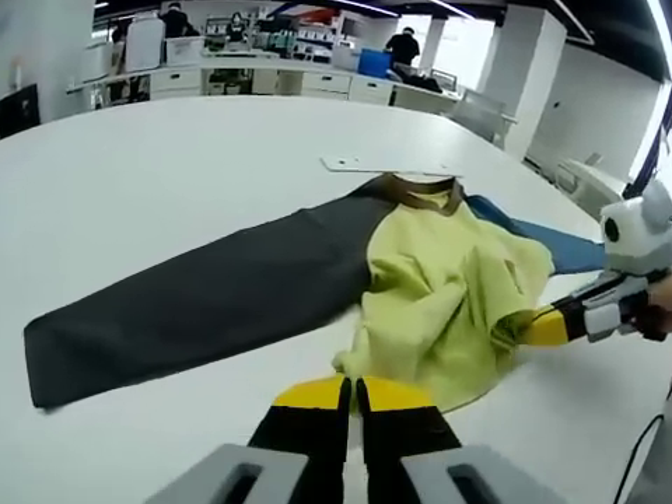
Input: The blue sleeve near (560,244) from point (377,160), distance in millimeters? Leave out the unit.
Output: 368
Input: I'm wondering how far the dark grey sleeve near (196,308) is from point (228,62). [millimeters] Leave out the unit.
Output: 2513
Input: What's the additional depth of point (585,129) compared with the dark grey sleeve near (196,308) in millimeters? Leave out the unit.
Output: 2872
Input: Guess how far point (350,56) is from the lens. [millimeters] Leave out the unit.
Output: 2382
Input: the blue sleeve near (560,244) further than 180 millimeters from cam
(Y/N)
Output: Y
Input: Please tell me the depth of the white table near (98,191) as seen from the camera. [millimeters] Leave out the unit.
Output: 312
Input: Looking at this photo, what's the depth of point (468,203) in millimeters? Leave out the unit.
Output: 430
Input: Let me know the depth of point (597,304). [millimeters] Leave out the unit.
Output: 159
